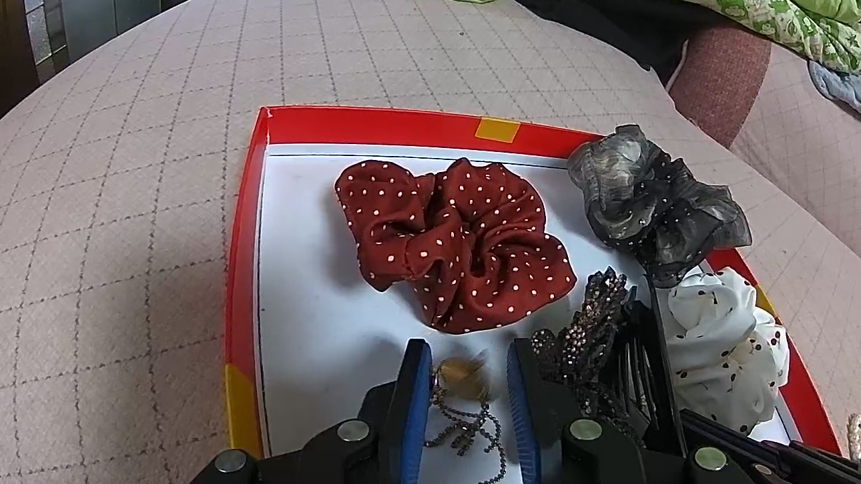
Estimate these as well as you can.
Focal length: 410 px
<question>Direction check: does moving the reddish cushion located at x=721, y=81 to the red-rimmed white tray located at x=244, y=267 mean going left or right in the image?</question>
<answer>Left</answer>
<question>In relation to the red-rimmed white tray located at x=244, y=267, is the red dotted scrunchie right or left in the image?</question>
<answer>Right</answer>
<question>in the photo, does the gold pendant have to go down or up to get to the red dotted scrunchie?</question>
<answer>Up</answer>
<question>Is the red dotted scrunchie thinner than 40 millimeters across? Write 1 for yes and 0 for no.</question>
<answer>0</answer>
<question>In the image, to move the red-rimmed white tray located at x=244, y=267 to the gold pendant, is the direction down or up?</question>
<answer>Down</answer>
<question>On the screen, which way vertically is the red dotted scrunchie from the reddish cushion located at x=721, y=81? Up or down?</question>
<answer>Down</answer>
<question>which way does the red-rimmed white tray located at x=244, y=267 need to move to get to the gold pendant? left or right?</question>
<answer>Right</answer>
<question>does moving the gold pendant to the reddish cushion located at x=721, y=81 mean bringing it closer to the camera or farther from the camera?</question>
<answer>Farther</answer>
